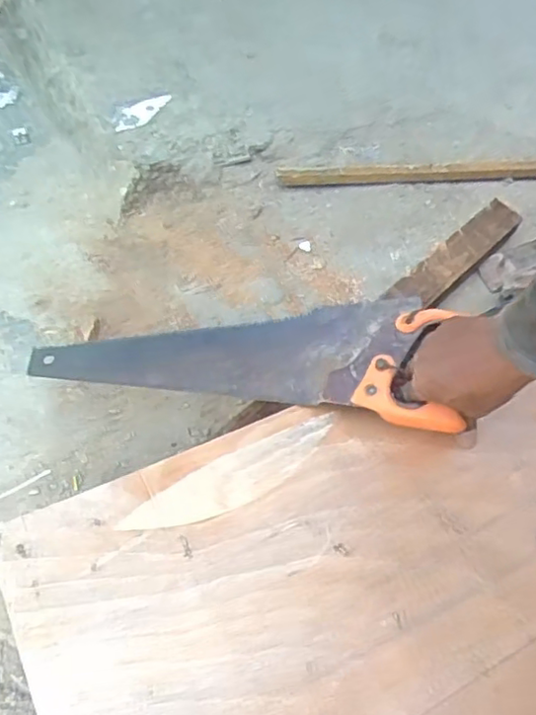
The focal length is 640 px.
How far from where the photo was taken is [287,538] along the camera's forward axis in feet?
1.855

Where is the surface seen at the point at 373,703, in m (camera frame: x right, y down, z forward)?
(0.081, 0.265, 0.489)

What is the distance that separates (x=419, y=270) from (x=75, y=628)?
0.666m

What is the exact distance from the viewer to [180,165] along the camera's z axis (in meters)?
1.088

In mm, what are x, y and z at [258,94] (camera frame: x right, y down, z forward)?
(-18, -489, 1198)

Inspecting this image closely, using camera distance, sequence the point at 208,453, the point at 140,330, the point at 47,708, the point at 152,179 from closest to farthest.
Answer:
the point at 47,708
the point at 208,453
the point at 140,330
the point at 152,179

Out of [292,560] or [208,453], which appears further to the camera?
[208,453]

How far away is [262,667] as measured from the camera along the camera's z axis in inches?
19.68

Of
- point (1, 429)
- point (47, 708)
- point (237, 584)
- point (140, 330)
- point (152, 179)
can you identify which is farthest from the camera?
point (152, 179)

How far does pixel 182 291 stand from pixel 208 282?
0.042 meters

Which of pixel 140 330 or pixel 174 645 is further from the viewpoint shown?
pixel 140 330

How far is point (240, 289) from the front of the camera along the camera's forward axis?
0.937 meters

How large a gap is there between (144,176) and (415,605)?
0.807m

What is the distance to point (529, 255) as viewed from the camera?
988mm

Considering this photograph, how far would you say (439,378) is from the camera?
1.837ft

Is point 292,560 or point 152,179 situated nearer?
point 292,560

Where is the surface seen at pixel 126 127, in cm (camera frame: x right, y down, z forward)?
(-24.5, -39.9, 112.5)

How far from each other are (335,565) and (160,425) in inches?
14.59

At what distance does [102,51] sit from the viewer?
1248mm

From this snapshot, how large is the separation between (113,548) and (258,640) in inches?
5.71

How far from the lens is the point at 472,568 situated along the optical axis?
555 millimetres

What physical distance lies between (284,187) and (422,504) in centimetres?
66.3

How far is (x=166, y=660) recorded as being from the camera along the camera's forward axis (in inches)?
19.57
